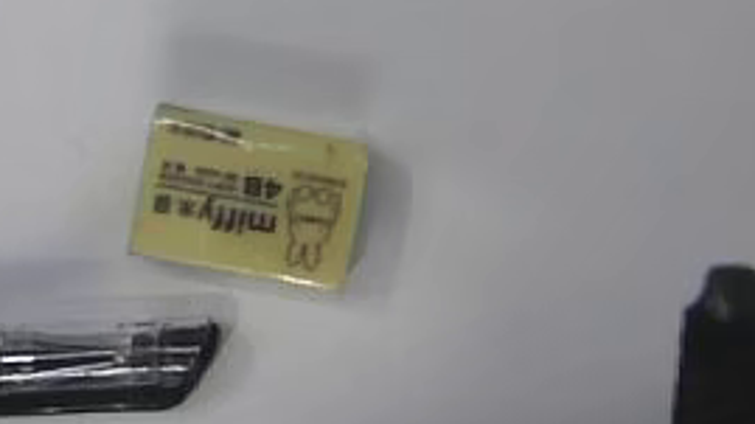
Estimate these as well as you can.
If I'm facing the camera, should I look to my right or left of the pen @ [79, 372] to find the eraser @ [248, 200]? left
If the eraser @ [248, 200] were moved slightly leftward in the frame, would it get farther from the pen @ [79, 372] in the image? no
